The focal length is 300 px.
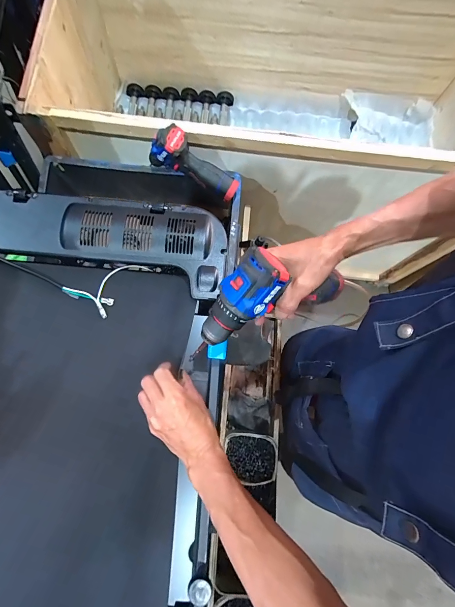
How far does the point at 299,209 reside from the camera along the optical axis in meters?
0.942

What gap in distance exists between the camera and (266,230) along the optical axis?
1.086 m

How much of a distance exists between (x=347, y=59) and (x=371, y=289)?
907mm

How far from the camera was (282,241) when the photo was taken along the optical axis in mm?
1126

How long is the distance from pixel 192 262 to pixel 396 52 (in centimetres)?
117.9

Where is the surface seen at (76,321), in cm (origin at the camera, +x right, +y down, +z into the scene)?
(-27.2, 3.3, 53.5)

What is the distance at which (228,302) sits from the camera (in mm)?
363

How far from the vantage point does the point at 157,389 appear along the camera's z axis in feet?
1.373

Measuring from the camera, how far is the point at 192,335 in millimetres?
520

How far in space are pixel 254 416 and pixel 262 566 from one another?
1.535 ft

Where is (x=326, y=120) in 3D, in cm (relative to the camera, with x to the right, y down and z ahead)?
(38.7, -72.3, 124.6)

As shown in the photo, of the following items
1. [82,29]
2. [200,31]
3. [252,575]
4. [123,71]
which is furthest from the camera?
[123,71]

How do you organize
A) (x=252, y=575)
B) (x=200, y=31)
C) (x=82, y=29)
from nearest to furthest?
1. (x=252, y=575)
2. (x=82, y=29)
3. (x=200, y=31)

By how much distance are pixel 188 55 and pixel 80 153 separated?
64.3 cm

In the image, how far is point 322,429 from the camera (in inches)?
17.62

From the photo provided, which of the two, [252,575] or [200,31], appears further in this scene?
[200,31]

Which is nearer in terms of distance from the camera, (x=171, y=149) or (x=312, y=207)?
(x=171, y=149)

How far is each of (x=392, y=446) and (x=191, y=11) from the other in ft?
4.150

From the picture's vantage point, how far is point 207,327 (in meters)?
0.399

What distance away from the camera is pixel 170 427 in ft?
1.330

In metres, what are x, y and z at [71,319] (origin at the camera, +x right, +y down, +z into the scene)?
(-0.279, 0.030, 0.532)

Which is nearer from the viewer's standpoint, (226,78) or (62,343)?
(62,343)

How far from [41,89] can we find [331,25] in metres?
0.898
